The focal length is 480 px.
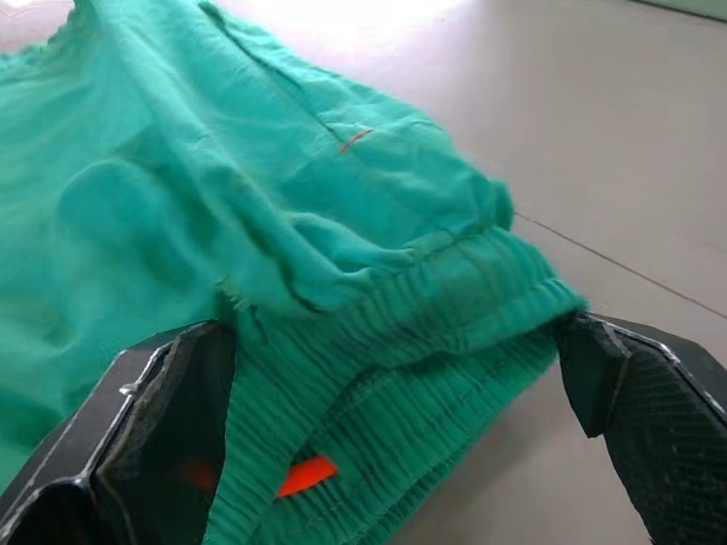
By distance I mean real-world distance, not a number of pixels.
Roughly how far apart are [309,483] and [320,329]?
35 millimetres

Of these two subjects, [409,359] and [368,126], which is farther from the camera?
[368,126]

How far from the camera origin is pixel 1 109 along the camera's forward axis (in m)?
0.25

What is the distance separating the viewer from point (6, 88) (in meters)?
0.27

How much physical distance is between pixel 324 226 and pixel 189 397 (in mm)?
51

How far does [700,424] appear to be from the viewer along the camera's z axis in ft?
0.21

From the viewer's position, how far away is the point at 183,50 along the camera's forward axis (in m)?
0.18

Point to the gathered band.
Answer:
[439,353]

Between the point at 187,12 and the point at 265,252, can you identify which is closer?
the point at 265,252

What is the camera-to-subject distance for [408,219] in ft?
0.37

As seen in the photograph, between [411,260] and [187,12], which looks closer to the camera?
[411,260]

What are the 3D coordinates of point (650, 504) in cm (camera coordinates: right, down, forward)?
(4.4, 3.6, 7.3)

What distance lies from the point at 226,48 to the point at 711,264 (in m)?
0.18

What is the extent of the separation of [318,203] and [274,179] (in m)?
0.02

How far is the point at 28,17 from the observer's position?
350 mm

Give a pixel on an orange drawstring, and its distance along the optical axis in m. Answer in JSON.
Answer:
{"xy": [304, 475], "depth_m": 0.103}

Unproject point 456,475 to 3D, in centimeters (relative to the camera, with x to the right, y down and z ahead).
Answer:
(2.2, 4.8, 11.2)

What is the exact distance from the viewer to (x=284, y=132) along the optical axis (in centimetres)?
14.3

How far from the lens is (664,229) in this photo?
167 mm
